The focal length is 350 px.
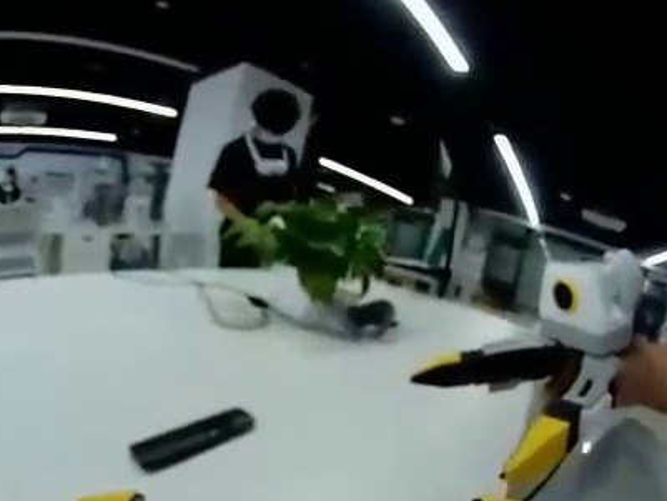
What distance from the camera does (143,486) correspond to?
0.22 metres

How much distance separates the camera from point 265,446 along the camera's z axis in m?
0.33

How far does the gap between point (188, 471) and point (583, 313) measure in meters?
0.36

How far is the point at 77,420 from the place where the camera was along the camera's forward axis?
0.28 m

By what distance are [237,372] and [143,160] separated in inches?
145.22

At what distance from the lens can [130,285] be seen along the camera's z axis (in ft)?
2.87

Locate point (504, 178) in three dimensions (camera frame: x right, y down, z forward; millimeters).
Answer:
(2027, -935, 3827)

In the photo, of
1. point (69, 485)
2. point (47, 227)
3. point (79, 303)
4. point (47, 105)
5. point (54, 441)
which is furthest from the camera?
point (47, 105)

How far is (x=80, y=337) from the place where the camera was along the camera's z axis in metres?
0.48

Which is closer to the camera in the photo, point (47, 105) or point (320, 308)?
point (320, 308)

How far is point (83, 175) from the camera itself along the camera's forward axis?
2924 mm

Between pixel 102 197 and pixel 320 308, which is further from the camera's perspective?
pixel 102 197

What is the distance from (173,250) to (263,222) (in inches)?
100.55

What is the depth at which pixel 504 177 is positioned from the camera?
381.9 centimetres

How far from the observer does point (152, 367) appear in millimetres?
445

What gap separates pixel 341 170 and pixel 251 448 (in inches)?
153.32

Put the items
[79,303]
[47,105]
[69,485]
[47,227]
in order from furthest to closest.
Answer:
[47,105] → [47,227] → [79,303] → [69,485]

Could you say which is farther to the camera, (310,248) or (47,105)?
(47,105)

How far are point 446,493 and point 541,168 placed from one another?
4.40 metres

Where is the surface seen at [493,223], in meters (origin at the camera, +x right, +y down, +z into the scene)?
(1.891, -0.385, 3.914)

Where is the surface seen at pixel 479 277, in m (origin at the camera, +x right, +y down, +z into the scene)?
(1.708, 0.253, 3.875)

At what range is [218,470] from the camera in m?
0.27

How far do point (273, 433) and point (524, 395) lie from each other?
52.9cm
